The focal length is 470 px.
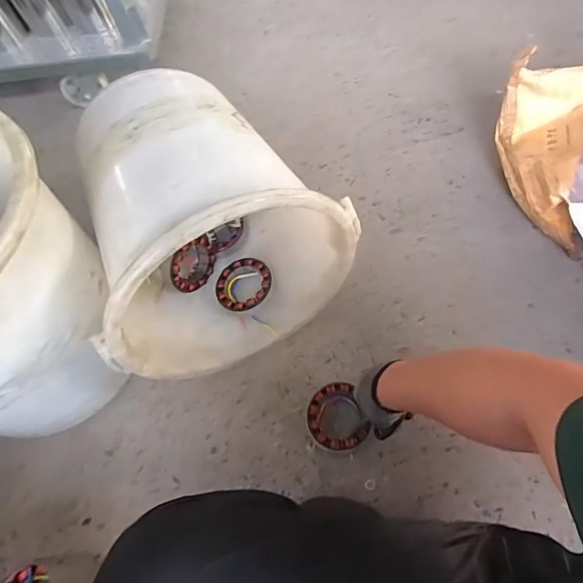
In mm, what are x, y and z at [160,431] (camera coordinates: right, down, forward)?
(-229, 242, 925)

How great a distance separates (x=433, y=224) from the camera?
3.389 feet

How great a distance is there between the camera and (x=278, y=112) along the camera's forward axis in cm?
121.9

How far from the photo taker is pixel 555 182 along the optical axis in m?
0.89

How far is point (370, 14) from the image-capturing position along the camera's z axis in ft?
4.59

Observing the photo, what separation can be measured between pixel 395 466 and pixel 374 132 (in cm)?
76.8

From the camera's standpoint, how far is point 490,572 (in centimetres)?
43.9

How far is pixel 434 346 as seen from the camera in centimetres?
93.0

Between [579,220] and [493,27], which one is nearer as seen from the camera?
[579,220]

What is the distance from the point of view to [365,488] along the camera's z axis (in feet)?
2.75

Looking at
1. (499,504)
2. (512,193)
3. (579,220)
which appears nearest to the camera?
(499,504)

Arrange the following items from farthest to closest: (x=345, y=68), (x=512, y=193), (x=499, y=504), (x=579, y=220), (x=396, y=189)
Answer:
1. (x=345, y=68)
2. (x=396, y=189)
3. (x=512, y=193)
4. (x=579, y=220)
5. (x=499, y=504)

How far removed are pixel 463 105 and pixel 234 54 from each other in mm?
682

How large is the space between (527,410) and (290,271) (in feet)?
2.07

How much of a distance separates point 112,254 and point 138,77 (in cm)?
37.7

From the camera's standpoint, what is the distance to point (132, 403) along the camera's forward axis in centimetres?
95.5

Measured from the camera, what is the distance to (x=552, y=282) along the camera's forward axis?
929 mm

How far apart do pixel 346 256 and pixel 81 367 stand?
18.18 inches

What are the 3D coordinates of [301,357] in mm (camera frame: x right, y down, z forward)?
(24, 122, 945)

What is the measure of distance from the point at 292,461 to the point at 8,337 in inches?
19.21

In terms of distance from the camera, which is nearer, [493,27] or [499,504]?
[499,504]

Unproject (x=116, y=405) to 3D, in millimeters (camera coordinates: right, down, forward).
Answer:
(-316, 202, 957)
